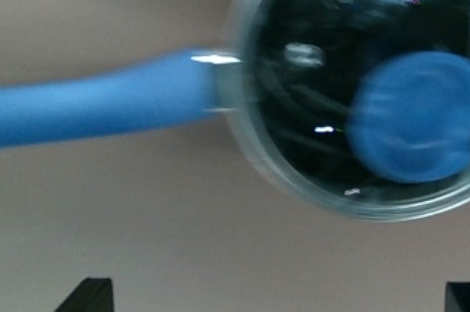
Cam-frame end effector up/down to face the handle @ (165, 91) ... Up
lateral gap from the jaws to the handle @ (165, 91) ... Left 62 mm
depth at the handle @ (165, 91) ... 269 mm
